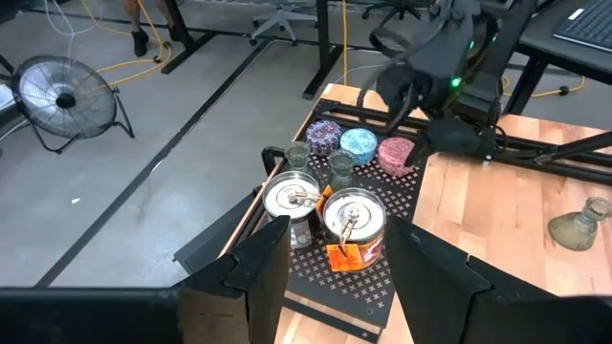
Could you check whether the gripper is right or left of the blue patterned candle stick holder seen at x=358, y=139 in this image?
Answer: left
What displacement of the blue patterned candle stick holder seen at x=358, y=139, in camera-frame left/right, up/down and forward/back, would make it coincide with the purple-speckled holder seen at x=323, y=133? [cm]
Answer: left 5.8, up 1.4 and forward 1.6
